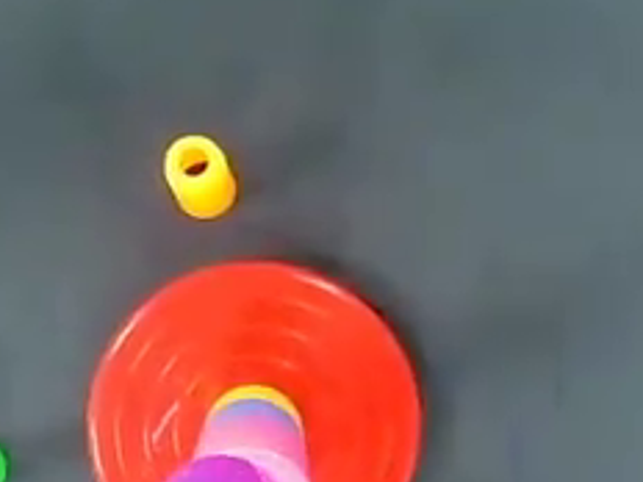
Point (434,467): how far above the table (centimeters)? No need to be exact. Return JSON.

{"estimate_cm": 0}

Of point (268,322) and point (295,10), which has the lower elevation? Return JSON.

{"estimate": "point (295,10)"}

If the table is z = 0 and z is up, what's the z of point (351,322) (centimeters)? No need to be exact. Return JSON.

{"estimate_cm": 2}

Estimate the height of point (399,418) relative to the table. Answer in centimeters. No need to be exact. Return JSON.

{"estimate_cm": 2}

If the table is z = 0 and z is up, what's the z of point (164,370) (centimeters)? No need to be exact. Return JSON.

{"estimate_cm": 2}

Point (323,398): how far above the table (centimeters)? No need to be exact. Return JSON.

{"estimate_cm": 2}

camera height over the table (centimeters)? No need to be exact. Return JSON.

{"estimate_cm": 30}

